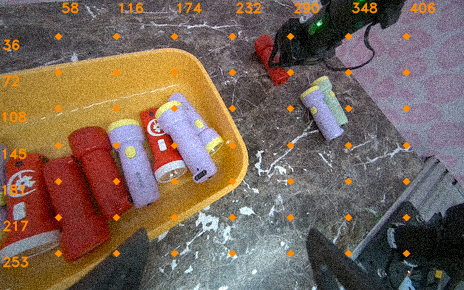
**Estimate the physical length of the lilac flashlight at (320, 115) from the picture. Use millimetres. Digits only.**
118

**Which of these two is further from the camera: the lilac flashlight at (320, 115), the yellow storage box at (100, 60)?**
lilac flashlight

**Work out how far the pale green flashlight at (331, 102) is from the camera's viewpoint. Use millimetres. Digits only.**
374

